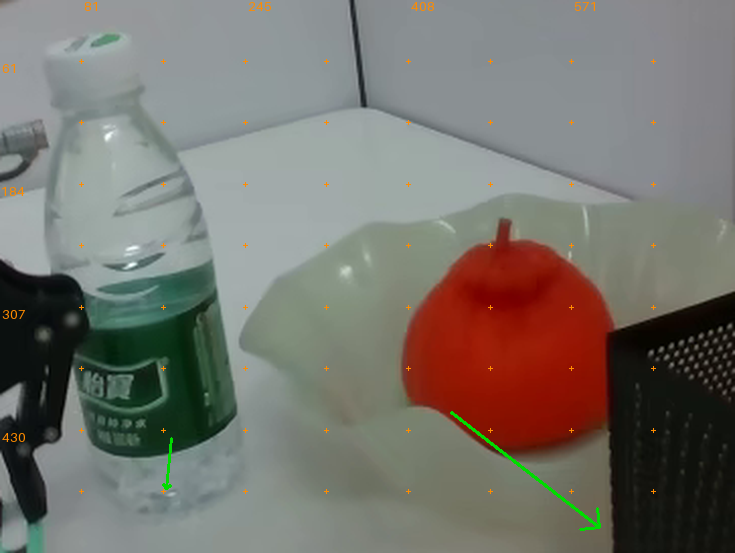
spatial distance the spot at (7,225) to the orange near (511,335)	17.8 inches
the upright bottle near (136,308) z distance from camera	16.9 inches
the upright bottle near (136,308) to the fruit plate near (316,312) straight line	4.4 inches
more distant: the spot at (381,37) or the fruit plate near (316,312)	the spot at (381,37)
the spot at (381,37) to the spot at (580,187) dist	9.9 inches
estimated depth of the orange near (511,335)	18.3 inches
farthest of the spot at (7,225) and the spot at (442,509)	the spot at (7,225)
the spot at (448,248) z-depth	22.3 inches
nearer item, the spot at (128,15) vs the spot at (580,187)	the spot at (580,187)
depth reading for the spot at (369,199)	30.4 inches
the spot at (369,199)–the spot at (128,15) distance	9.7 inches
